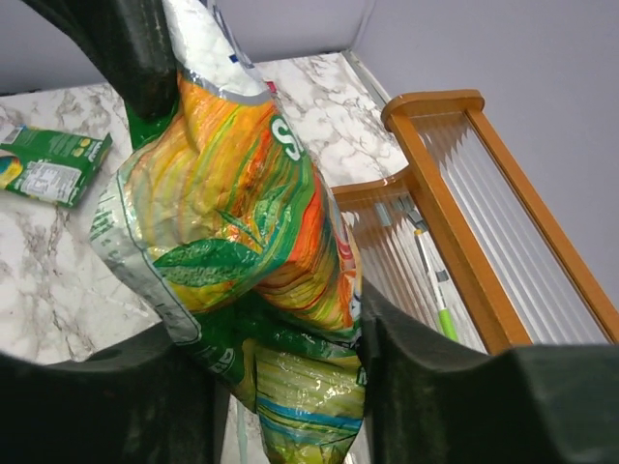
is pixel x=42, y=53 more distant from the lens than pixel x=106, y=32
yes
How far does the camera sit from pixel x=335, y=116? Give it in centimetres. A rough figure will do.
76 cm, roughly.
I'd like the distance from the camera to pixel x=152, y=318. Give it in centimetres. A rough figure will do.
Approximately 51 cm.
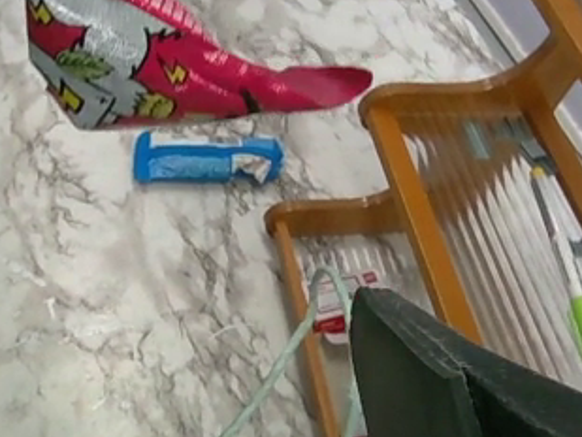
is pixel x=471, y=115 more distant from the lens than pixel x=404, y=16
no
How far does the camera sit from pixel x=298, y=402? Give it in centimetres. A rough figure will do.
56 cm, roughly.
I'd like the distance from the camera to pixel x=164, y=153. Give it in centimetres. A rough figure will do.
Approximately 64 cm.
